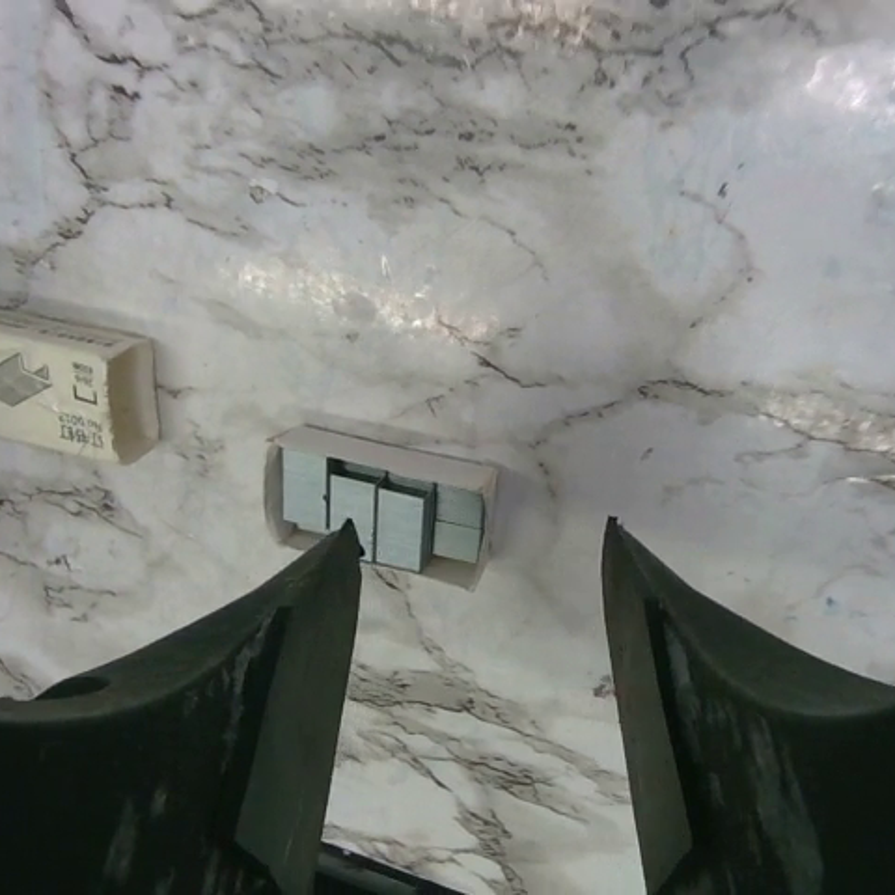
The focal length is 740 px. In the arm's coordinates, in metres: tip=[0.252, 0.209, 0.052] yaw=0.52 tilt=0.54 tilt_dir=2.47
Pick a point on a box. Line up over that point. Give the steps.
Box: pixel (27, 377)
Spot straight below the gripper: (518, 476)
Offset right in the picture ≈ -0.124 m
Offset up in the picture ≈ 0.024 m
Picture right, in the arm's axes = (cos(yaw), sin(yaw)) = (cos(0.52), sin(0.52)) = (0.868, 0.497)
Picture up, in the arm's axes = (-sin(yaw), cos(yaw)) = (-0.497, 0.868)
Move = offset right × picture right + offset up × picture up = -0.124 × (0.868, 0.497) + 0.024 × (-0.497, 0.868) = (-0.120, -0.041) m
Goal = tip + move = (0.252, 0.209) + (-0.120, -0.041) = (0.132, 0.168) m
Distance to move = √((-0.120)² + (-0.041)²) = 0.127 m
Already lined up (within 0.02 m)? 0.127 ≥ 0.02, so no
